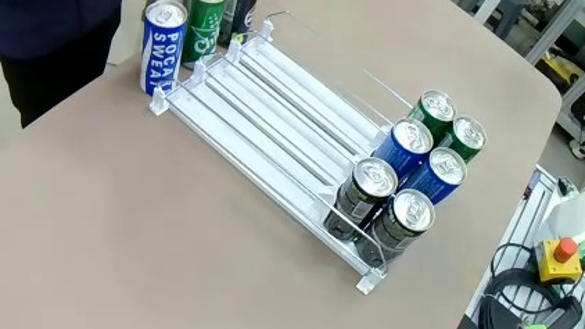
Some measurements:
A grasp on the blue can at (x=406, y=143) requires a jaw opening of about 6 centimetres.
The distance between the lens and the blue can at (x=406, y=143) is 57 centimetres.
Seen from the camera, the rack at (x=295, y=132) lies at a depth of 70 centimetres.
